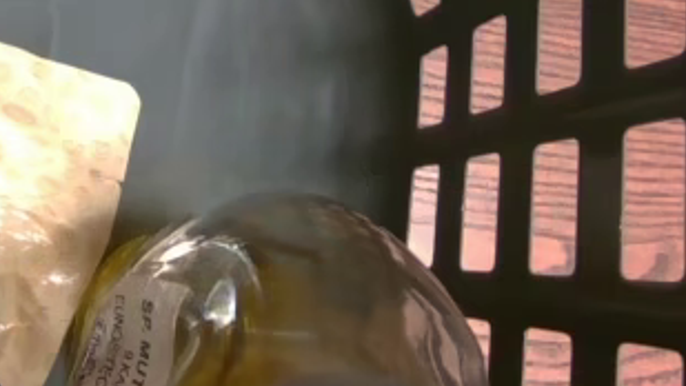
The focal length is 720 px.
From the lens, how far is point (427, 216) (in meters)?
0.191

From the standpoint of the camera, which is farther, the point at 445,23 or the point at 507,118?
the point at 445,23

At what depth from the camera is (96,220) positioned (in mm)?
180

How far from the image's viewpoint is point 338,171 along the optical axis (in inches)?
8.32

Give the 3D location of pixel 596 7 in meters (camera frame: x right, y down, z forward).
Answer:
(0.046, -0.035, 0.145)

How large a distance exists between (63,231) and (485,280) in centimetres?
10.1

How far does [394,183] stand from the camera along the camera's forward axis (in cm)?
20.6

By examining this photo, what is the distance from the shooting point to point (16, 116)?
17.2 centimetres

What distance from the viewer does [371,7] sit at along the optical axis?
211mm

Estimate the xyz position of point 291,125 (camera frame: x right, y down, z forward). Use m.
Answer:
(-0.015, -0.020, 0.209)

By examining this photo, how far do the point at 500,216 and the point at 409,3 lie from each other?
72 millimetres

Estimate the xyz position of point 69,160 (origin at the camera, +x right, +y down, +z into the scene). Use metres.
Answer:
(-0.070, -0.008, 0.177)

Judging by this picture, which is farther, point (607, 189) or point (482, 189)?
point (482, 189)

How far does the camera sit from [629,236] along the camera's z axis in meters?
0.138

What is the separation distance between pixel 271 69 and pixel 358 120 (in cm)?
2.9

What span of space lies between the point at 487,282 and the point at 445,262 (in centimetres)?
1.7

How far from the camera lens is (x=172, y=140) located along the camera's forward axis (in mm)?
196

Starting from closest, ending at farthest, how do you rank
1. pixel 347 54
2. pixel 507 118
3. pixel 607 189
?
1. pixel 607 189
2. pixel 507 118
3. pixel 347 54

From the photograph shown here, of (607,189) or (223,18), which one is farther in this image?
(223,18)

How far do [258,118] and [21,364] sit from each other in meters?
0.092

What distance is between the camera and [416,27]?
8.02 inches

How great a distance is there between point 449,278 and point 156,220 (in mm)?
77

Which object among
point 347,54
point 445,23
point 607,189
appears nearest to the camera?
point 607,189
